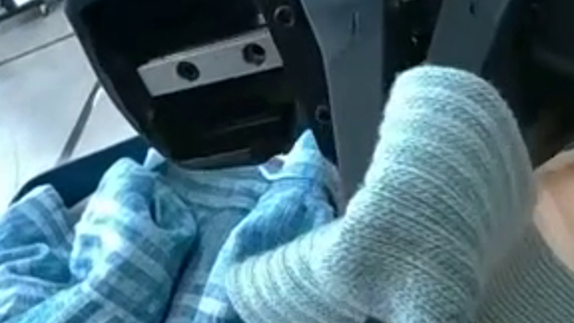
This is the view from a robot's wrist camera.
Between the spot at pixel 186,140 and the spot at pixel 26,200, how much farther out is the latter (inches)? Roughly is fine.

Close to 13 inches.

How far away from the viewer does the spot at pixel 204,134 sit (inches)? Roughly is fine.

About 8 inches.

Judge whether the spot at pixel 154,308 lies more than 8 inches away from the camera. Write 1 for yes and 0 for no.

1

What's the as-the-crow-flies distance from the spot at pixel 232,196 to the spot at pixel 186,140 (inches)? Roughly is fine.

Looks like 10 inches.

Tell me the distance from the viewpoint to the spot at pixel 60,60. I need it in inches. Roughly is fine.

Approximately 174 inches.

